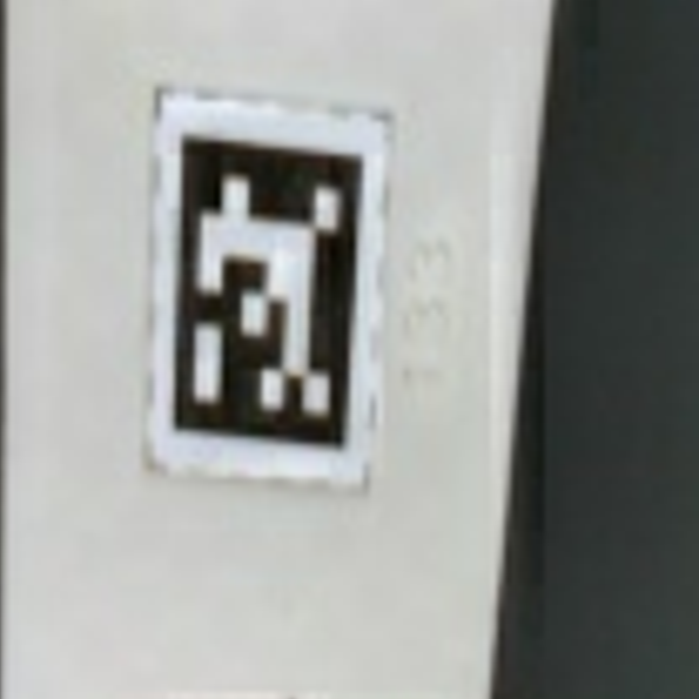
depth to the spot at (682, 453):
163 mm
depth to the spot at (252, 211):
118 mm
depth to the spot at (541, 668):
167 mm
